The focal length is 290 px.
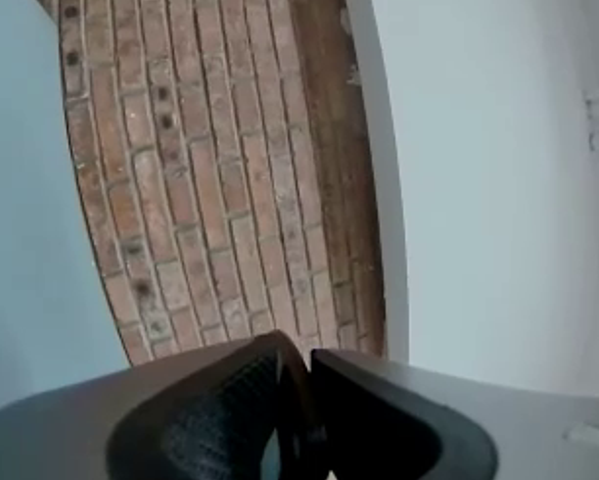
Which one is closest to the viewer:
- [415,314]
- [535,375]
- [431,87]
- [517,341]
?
[431,87]

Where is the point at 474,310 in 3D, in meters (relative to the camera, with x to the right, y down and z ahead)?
(0.538, 0.228, 0.842)

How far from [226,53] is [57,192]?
1.476 ft

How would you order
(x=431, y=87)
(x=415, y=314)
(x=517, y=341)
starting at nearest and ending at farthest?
(x=431, y=87)
(x=415, y=314)
(x=517, y=341)

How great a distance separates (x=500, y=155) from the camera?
0.763 m

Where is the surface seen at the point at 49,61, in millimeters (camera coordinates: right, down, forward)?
(-478, -325, 395)

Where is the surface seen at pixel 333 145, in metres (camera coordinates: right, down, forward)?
(0.087, -0.235, 0.711)

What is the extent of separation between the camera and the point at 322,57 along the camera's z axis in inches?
25.60

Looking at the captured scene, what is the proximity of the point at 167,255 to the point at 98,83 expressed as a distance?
39.6cm

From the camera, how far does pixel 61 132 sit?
45.7cm

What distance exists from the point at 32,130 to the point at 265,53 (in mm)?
504

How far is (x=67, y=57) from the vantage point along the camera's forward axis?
0.440 meters

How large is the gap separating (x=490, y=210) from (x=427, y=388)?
0.891 meters

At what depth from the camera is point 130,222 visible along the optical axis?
57.0 centimetres

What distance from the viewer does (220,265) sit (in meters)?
0.667

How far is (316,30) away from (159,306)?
2.515 ft

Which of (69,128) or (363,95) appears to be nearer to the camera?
(69,128)

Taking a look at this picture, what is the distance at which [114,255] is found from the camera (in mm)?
571

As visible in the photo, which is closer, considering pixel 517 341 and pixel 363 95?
pixel 363 95

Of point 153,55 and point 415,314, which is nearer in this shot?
point 153,55

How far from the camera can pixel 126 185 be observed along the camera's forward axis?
0.551 metres

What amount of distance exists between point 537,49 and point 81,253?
1520mm

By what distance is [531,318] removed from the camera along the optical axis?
3.375ft
